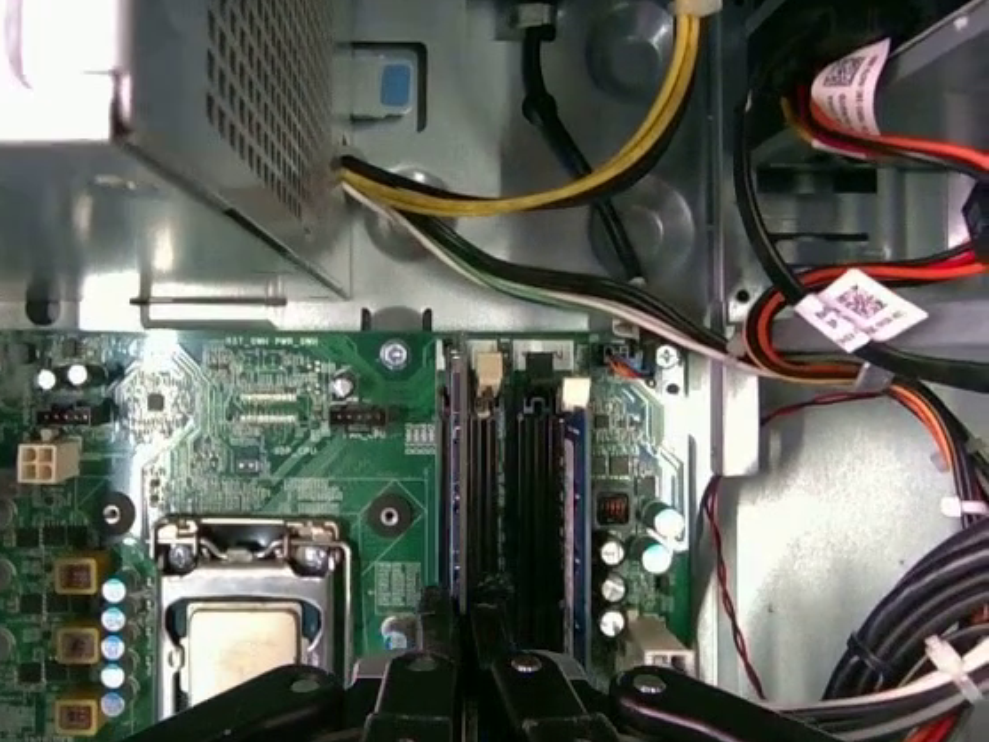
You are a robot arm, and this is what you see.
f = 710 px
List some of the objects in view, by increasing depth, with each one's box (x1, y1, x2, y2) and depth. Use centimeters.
1. black cable bundle: [733, 101, 989, 392]; 12.5 cm
2. black cable bundle: [824, 522, 989, 699]; 13.8 cm

